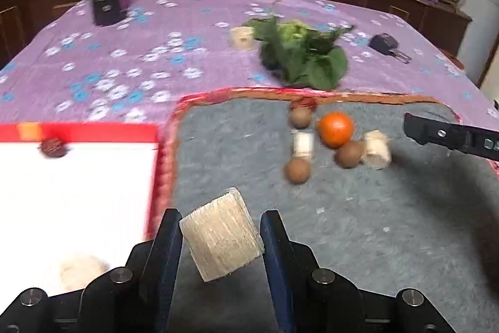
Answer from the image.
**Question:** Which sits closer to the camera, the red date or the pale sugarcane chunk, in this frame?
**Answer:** I'd say the pale sugarcane chunk.

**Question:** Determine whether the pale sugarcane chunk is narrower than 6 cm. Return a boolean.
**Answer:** True

